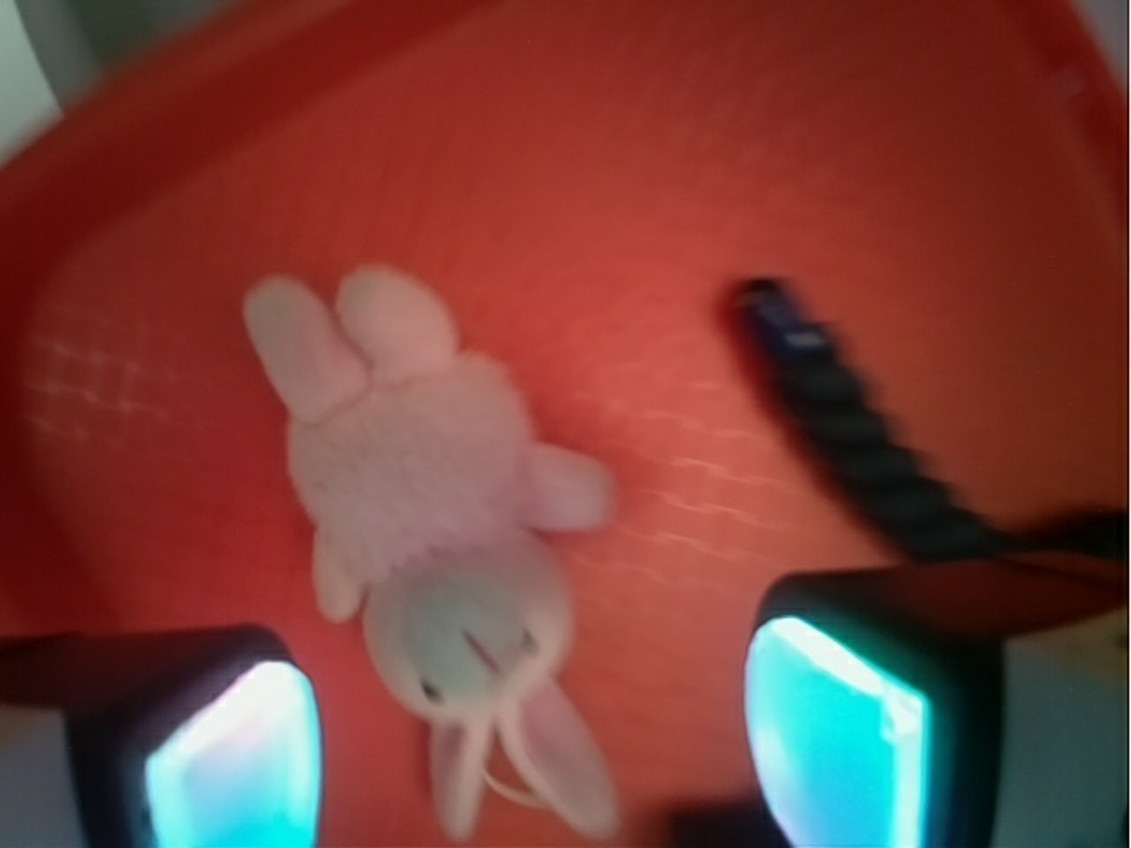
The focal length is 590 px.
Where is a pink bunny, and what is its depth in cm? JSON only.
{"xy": [426, 481], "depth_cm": 8.4}
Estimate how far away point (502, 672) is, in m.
0.083
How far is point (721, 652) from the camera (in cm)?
11.7
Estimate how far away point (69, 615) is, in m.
0.102
